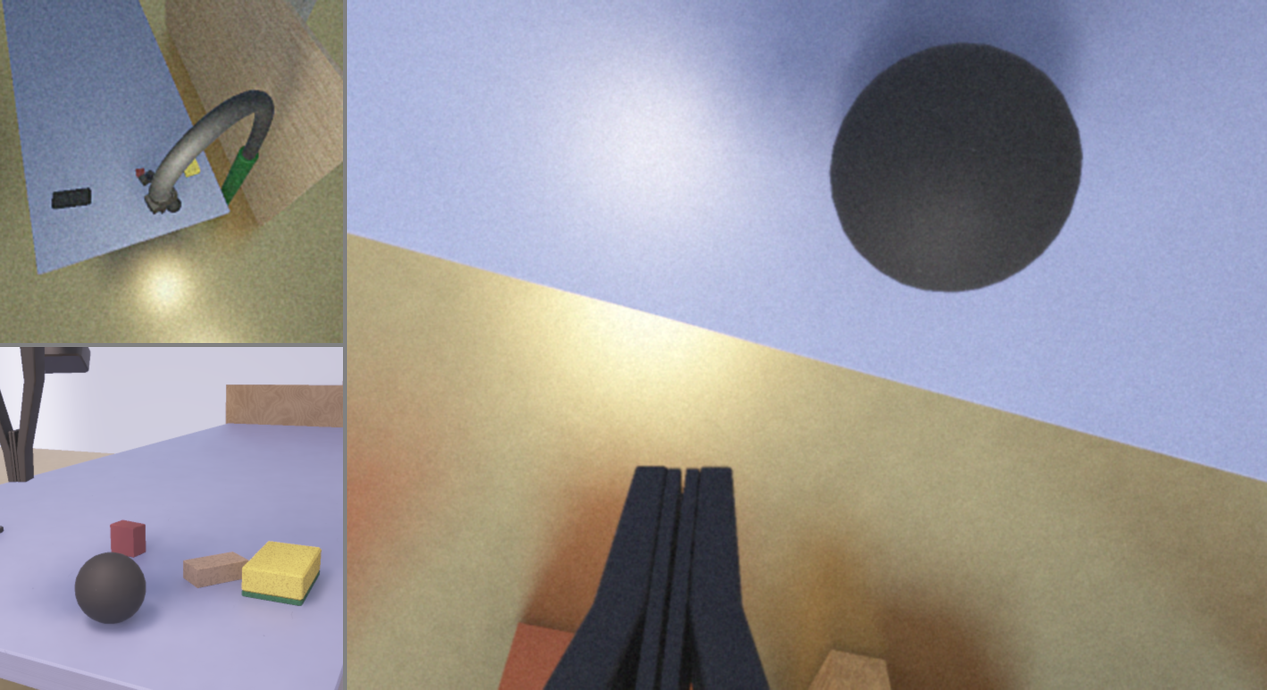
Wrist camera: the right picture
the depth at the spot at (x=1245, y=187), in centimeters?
Close to 25.5 cm.
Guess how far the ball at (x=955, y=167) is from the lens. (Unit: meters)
Roughly 0.176 m.
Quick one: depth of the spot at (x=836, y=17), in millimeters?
Depth: 216 mm.
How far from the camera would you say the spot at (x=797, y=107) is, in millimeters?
That's 228 mm.
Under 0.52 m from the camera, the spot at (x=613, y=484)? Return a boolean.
false
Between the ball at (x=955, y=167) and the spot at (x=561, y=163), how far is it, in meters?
It's about 0.126 m.
